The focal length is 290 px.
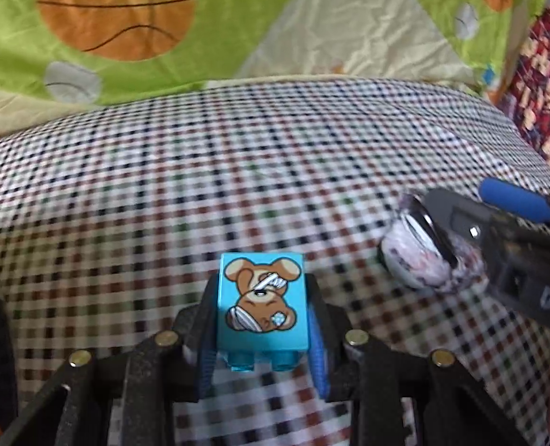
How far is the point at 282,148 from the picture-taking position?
0.768ft

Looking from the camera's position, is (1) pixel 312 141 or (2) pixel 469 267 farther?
(1) pixel 312 141

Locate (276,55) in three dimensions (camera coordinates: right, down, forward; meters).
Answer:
(0.004, -0.194, 0.296)

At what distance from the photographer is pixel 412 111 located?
0.31m

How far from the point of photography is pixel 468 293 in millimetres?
154

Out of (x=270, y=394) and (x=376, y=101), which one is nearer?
(x=270, y=394)

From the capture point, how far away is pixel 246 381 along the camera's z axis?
11.5 centimetres

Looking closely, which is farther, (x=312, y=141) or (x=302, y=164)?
(x=312, y=141)

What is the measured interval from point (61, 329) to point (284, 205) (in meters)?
0.15

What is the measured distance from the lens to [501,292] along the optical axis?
7.4cm

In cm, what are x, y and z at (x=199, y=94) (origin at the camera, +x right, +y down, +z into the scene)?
(-8.4, -14.3, 29.2)

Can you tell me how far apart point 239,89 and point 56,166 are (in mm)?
214

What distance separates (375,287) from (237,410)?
0.10 m

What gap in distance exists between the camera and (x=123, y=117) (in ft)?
0.81

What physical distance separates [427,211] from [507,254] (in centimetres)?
6.9

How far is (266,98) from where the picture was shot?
0.970ft

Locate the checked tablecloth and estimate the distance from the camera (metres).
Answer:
(174, 180), 0.196 metres

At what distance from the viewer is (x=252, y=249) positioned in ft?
0.54
